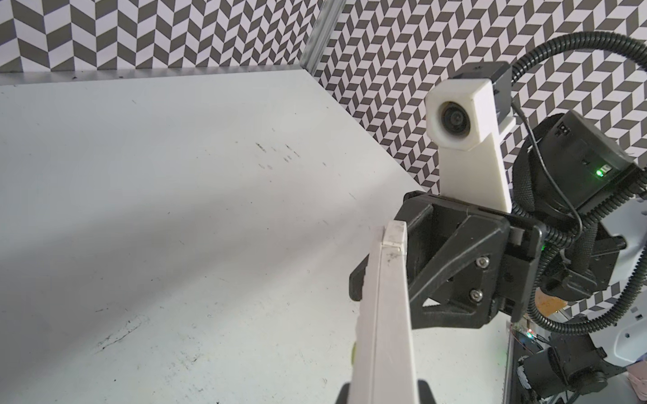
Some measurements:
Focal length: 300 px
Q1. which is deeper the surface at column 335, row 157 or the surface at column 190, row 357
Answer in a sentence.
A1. Out of the surface at column 335, row 157 and the surface at column 190, row 357, the one further from the camera is the surface at column 335, row 157.

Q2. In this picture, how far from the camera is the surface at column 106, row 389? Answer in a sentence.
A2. In this image, the depth of the surface at column 106, row 389 is roughly 0.256 meters.

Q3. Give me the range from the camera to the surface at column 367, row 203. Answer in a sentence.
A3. The z-distance from the camera to the surface at column 367, row 203 is 0.566 meters.

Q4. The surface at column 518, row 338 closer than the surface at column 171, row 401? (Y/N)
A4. N

